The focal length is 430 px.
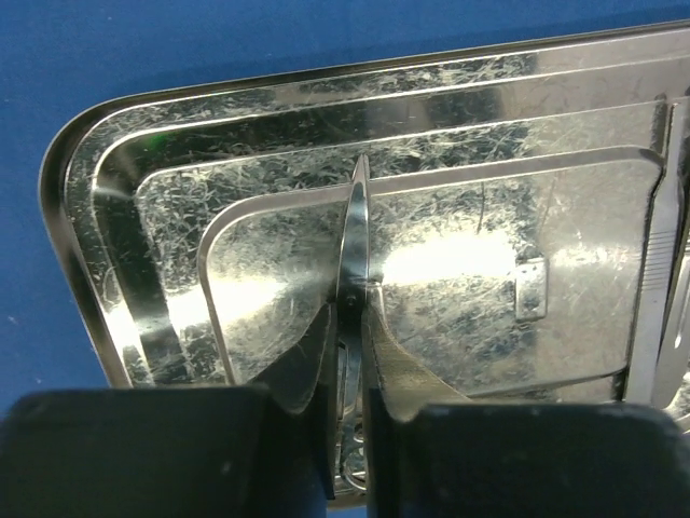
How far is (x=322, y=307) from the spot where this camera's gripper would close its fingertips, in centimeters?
1.2

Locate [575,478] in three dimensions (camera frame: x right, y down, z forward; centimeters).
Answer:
(1.6, 1.5, 3.0)

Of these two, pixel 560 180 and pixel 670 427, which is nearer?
pixel 670 427

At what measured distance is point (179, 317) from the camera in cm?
14.7

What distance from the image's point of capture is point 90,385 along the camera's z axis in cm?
15.5

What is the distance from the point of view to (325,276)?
0.14 m

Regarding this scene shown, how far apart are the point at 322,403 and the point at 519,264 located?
102 millimetres

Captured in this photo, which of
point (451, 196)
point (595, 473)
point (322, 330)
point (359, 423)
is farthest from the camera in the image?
point (359, 423)

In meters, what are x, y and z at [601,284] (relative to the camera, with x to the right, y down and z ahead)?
(0.091, 0.007, 0.155)

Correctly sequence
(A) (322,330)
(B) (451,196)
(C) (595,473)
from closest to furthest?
(C) (595,473)
(A) (322,330)
(B) (451,196)

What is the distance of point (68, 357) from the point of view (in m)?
0.15

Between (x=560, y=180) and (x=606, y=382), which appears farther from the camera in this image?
(x=606, y=382)

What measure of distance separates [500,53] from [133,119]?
0.11 metres

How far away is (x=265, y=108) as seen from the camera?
12.4 cm

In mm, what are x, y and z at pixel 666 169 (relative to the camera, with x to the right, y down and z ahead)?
(106, -32, 142)

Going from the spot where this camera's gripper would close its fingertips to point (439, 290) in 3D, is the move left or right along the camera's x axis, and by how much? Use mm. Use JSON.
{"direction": "right", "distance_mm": 32}

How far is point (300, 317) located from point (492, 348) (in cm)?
7.4

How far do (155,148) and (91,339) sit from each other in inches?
2.79

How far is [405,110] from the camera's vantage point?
0.13 meters

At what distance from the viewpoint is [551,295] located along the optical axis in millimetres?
155

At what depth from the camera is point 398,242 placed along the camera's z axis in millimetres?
143

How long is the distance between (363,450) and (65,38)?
171 mm

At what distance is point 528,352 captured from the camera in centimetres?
16.3

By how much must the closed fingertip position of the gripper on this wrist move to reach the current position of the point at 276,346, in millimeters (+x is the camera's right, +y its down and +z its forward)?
(-27, 11, 4)

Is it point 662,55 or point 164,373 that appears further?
point 164,373

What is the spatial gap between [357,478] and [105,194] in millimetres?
143

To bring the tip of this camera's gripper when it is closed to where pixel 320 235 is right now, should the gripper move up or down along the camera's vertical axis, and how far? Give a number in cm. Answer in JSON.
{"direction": "up", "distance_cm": 2.8}
